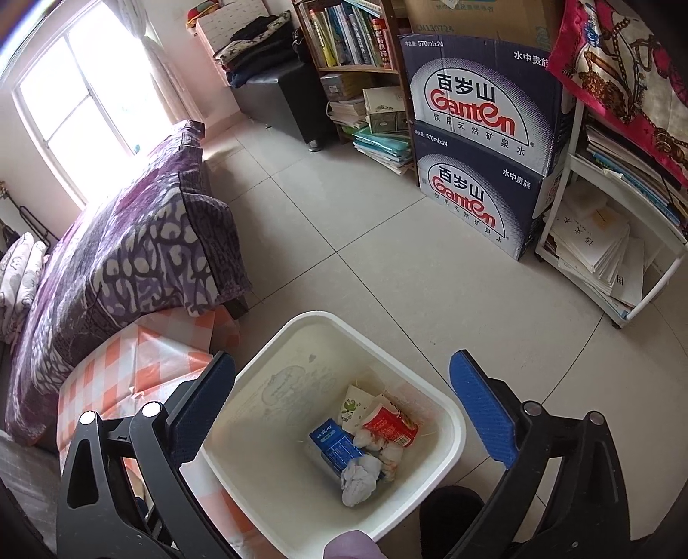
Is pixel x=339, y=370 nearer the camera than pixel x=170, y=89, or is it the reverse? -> Pixel x=339, y=370.
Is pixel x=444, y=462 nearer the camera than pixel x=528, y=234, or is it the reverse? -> Pixel x=444, y=462.
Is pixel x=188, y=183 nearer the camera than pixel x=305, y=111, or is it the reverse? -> Pixel x=188, y=183.
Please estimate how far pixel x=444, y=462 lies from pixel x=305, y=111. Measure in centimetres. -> 111.2 centimetres.
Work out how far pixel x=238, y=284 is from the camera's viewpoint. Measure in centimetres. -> 50.8 centimetres.
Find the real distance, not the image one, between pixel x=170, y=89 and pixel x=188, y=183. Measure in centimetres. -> 185.1 centimetres.
